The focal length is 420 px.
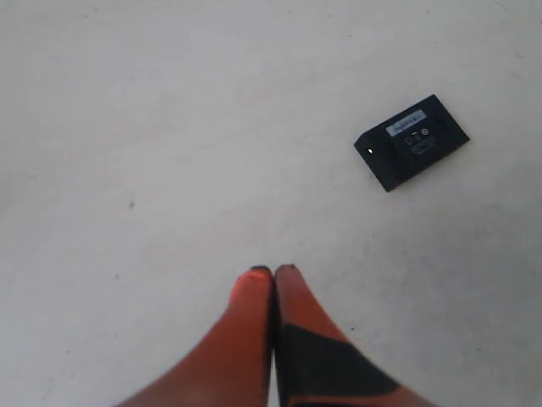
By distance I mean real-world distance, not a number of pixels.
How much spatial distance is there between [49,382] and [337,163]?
0.880 feet

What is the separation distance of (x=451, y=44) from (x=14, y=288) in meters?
0.44

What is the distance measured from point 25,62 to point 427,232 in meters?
0.37

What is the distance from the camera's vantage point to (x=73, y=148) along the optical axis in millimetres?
337

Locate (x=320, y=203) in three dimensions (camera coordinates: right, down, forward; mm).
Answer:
(43, 15, 349)

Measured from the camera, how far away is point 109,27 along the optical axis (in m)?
0.38

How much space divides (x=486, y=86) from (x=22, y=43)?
16.95 inches

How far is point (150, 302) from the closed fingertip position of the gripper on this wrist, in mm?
213

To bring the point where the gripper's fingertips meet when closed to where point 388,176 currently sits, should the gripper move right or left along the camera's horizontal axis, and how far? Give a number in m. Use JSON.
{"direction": "right", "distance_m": 0.097}

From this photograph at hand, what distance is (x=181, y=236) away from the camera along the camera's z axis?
324 millimetres

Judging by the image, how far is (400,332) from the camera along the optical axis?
1.058 feet

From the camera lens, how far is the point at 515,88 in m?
0.42

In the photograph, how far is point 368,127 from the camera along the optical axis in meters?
0.38

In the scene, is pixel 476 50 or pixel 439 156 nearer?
pixel 439 156

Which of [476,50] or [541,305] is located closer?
[541,305]

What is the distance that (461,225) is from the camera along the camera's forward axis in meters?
0.36

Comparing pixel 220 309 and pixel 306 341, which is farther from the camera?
pixel 220 309

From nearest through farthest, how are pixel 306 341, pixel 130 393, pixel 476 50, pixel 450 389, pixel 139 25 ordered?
pixel 306 341 → pixel 130 393 → pixel 450 389 → pixel 139 25 → pixel 476 50

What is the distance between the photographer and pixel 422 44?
16.64 inches

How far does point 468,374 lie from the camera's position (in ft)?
1.05

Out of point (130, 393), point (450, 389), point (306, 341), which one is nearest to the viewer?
point (306, 341)

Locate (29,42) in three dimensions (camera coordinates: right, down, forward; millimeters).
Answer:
(-208, -123, 365)

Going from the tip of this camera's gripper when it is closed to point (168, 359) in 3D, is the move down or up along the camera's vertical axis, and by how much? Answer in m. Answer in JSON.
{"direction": "down", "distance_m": 0.090}

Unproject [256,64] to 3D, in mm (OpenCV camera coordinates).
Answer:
(-13, -112, 388)

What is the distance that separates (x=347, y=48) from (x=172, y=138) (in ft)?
0.63

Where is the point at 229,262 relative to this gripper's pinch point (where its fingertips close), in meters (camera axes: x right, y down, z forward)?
(-0.033, 0.028, 0.203)
